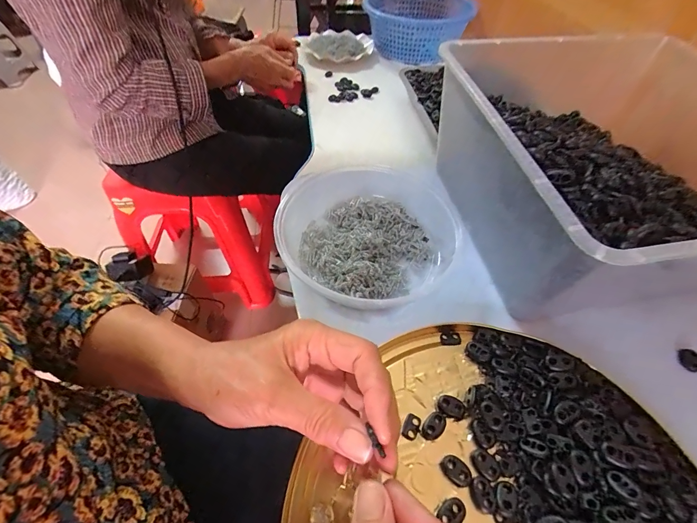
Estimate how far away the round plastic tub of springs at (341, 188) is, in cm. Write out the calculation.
Opposite edges: (274, 237), (462, 237)
Actual span ≈ 20.5 cm
Apparent span = 462 - 274 = 188 px
Focal length ≈ 340 px
Distance = focal length × actual span / apparent span = 340 × 20.5 / 188 = 37.1 cm
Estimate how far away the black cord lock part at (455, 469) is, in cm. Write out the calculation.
Opposite edges: (443, 458), (469, 484)
Actual span ≈ 2.8 cm
Apparent span = √((469 - 443)² + (484 - 458)²) = 37 px
Distance = focal length × actual span / apparent span = 340 × 2.8 / 37 = 25.7 cm
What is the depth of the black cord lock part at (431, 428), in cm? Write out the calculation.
Opposite edges: (441, 414), (426, 440)
Actual span ≈ 2.4 cm
Apparent span = √((441 - 426)² + (440 - 414)²) = 30 px
Distance = focal length × actual span / apparent span = 340 × 2.4 / 30 = 27.2 cm
